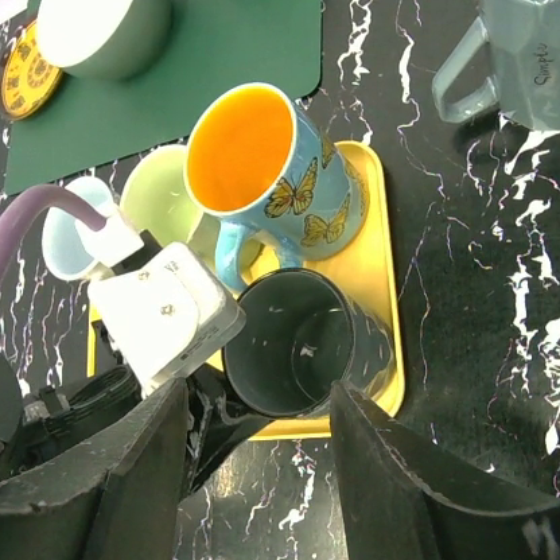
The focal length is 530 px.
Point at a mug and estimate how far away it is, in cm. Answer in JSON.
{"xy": [263, 170], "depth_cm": 38.1}
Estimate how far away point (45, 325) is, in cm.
58.1
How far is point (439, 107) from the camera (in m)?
0.341
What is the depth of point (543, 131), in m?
0.341
